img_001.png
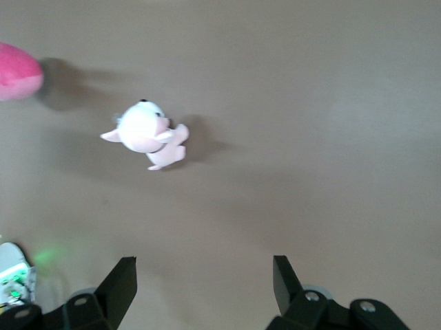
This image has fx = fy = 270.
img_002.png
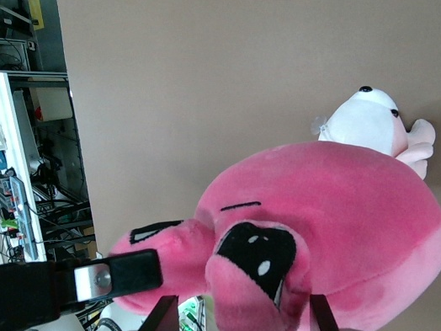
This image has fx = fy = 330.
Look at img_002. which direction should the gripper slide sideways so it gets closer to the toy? right
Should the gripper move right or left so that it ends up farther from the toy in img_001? right
